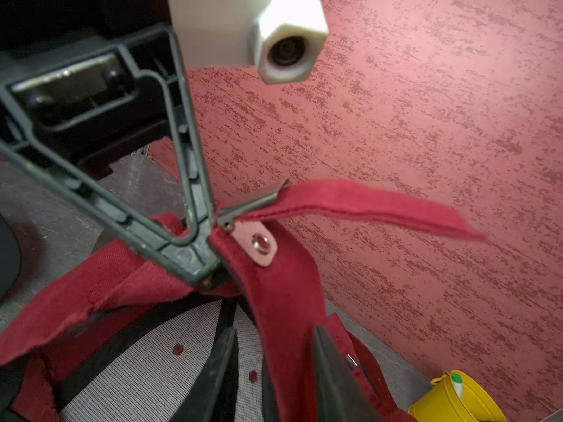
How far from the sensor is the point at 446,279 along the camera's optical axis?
501 mm

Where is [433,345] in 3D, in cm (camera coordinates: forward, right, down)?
(53.9, 33.5, 27.7)

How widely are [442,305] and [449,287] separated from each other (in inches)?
1.66

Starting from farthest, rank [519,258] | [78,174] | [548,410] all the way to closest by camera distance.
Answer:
[548,410]
[519,258]
[78,174]

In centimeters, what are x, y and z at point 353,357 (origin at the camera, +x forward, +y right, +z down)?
(43.4, 12.9, 24.6)

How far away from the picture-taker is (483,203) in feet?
1.471

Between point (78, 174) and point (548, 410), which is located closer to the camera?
point (78, 174)

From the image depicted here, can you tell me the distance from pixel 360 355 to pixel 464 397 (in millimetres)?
180

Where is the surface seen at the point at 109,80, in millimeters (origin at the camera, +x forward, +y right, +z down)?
(72, -54, -38)

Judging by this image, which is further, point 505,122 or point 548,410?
point 548,410

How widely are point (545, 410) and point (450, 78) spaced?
622 millimetres

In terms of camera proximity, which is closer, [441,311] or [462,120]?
[462,120]

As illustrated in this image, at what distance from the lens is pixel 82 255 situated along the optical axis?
0.402 m

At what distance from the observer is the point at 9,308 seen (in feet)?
0.978

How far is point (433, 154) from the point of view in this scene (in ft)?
1.517

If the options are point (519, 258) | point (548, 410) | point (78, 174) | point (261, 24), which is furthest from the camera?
point (548, 410)

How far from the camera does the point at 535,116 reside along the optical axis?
1.299 ft

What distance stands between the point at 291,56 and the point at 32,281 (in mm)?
458

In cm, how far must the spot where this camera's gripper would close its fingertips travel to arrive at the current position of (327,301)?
55.9

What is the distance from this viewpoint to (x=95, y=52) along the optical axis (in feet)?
0.223

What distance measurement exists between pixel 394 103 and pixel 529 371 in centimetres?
55.2

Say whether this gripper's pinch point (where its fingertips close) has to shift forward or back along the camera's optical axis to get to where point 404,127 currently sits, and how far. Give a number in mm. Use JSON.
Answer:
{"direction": "forward", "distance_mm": 376}

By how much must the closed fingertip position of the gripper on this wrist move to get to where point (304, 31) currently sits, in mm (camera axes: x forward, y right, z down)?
(8, 12, -123)

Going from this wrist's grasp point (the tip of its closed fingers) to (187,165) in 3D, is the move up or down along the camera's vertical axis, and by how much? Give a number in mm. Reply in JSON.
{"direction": "up", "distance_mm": 64}

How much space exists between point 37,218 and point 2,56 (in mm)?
514

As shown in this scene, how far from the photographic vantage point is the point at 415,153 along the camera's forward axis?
475 mm

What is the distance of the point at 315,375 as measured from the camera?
8.9cm
